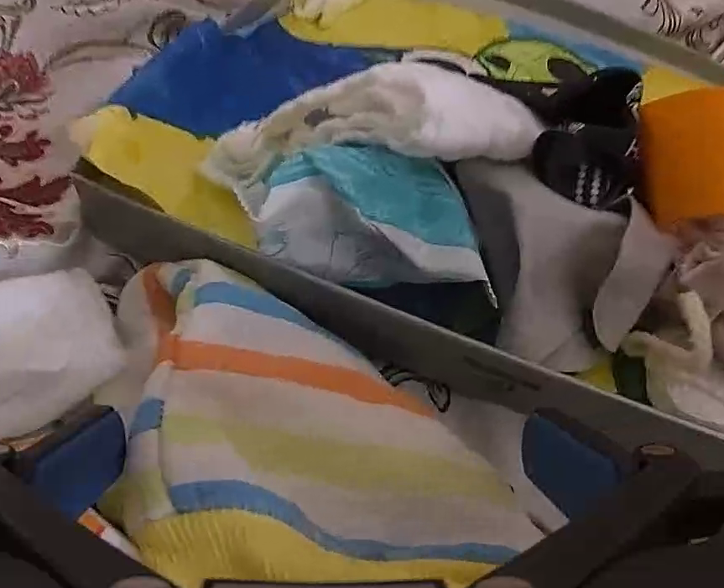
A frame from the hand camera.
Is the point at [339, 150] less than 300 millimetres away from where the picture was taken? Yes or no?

Yes.

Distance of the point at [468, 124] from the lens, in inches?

Roughly 7.0 inches.

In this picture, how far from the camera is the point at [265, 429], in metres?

Roughly 0.148 metres.

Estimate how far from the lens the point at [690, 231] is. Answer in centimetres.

Roughly 18.2 centimetres.

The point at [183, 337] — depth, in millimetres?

Roughly 163 millimetres.

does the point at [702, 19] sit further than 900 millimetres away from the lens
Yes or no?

No.

